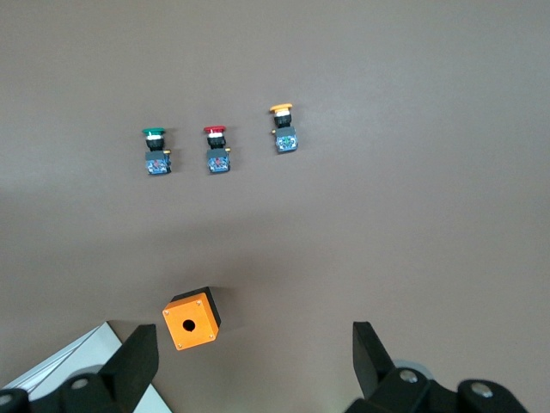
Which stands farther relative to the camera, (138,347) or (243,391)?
(243,391)

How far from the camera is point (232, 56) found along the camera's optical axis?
1.864ft

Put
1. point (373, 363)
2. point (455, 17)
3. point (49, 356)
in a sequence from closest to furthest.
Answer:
point (373, 363) < point (455, 17) < point (49, 356)

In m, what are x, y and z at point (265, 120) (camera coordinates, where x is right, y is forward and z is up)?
(-0.019, 0.583, 0.152)

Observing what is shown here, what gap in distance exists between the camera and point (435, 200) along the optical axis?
1.969ft

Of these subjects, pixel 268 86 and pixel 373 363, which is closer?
pixel 373 363

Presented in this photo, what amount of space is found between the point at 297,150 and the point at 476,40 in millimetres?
355

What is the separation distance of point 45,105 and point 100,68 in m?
0.119

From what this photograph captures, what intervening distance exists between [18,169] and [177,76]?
33.6 cm

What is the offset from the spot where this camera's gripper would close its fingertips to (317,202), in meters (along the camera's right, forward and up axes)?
(0.084, 0.439, 0.069)

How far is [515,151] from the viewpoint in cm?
58.7

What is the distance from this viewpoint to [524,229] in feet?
1.988

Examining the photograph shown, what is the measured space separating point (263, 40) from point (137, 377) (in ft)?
1.840

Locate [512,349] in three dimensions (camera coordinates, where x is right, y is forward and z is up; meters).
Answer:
(0.457, 0.639, -0.275)

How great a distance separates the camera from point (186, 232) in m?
0.611

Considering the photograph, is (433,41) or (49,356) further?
(49,356)

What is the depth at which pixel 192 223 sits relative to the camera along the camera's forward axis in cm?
60.9

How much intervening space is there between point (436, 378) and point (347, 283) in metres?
0.266

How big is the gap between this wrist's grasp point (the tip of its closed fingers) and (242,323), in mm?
501

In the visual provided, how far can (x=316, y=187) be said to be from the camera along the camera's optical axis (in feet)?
1.964

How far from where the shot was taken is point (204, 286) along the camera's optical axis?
0.626m

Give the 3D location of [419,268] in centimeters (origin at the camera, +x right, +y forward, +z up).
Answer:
(26.6, 61.8, -11.2)

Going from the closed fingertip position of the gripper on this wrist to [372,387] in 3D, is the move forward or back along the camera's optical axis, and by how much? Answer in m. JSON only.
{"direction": "back", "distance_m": 0.044}

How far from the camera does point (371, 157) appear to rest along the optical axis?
0.591 metres

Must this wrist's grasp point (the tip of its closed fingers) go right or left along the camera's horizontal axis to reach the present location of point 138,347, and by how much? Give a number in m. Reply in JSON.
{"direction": "left", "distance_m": 0.044}

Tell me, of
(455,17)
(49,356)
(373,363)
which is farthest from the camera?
(49,356)

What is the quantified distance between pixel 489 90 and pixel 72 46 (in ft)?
2.380
